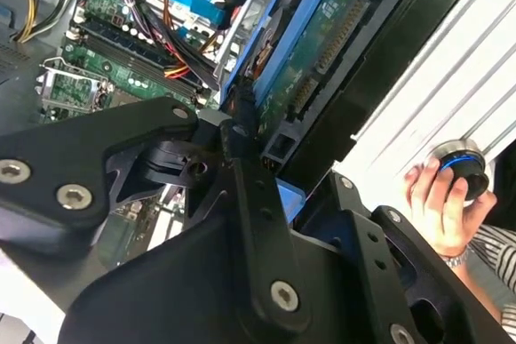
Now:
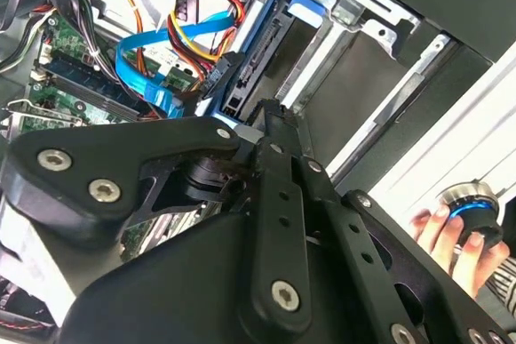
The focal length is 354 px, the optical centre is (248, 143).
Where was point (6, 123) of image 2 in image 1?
[41, 79]
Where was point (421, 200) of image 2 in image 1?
[414, 157]
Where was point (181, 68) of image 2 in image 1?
[199, 30]
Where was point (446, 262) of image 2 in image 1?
[438, 210]
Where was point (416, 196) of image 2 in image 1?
[410, 154]
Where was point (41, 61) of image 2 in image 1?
[76, 21]
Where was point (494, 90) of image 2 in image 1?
[477, 50]
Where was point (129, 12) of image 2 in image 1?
out of view
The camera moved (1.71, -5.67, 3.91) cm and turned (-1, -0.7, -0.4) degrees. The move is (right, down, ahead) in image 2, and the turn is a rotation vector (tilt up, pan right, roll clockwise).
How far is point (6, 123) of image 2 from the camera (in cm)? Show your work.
Match in image 1: (41, 79)
Lens distortion: small
Without the rotation = (41, 79) rotated by (1, 0.7, 0.4) degrees = (47, 72)
Disparity in y = 72 − 123 = -51 px
Pixels from centre = 72 − 143 = -71 px
Depth = (focal length × move down − pixels from centre × move ahead) ÷ disparity = (354 × (-5.67) − (-71) × 3.91) ÷ (-51) = (-2007.18 − (-277.61)) ÷ (-51) = -1729.57 ÷ (-51) = 33.9 cm
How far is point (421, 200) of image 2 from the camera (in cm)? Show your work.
Match in image 1: (414, 157)
Lens distortion: small
Without the rotation = (414, 157) rotated by (1, 0.7, 0.4) degrees = (419, 152)
Disparity in y = 152 − 200 = -48 px
Pixels from centre = 152 − 143 = 9 px
Depth = (focal length × move down − pixels from centre × move ahead) ÷ disparity = (354 × (-5.67) − 9 × 3.91) ÷ (-48) = (-2007.18 − 35.19) ÷ (-48) = -2042.37 ÷ (-48) = 42.5 cm
